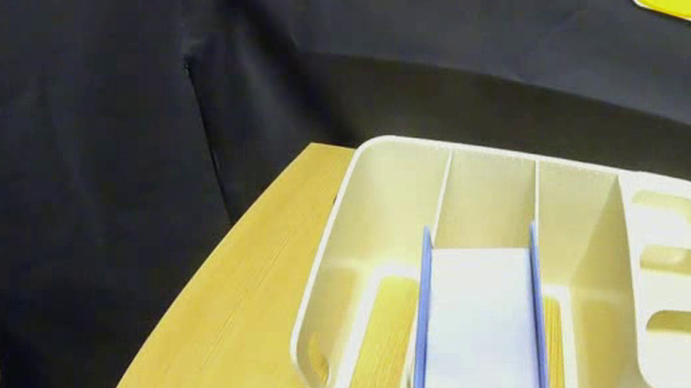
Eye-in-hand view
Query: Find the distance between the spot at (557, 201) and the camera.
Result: About 37.7 cm.
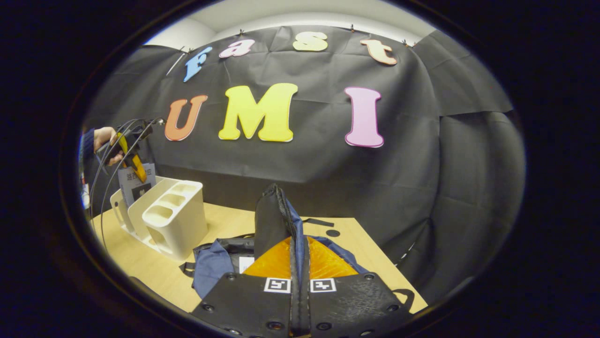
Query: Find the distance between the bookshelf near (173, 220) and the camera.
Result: About 24.3 cm.
